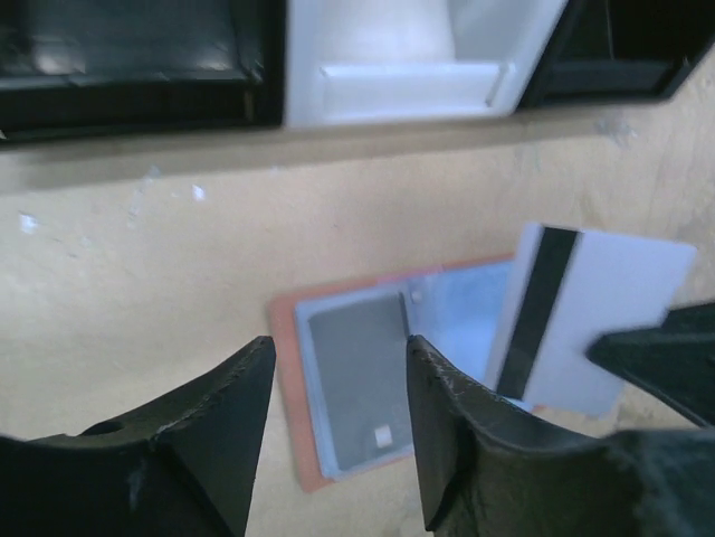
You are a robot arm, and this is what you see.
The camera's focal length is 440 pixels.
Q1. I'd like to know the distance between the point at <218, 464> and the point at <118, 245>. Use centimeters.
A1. 14.5 cm.

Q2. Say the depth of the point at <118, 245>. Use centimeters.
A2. 19.6 cm.

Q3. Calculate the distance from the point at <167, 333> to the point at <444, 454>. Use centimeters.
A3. 16.0 cm.

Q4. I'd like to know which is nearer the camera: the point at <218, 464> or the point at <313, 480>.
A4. The point at <218, 464>.

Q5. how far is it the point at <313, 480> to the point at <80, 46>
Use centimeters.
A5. 23.3 cm.

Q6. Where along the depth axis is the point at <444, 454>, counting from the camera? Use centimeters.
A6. 8.7 cm.

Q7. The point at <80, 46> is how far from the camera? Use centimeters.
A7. 18.5 cm.

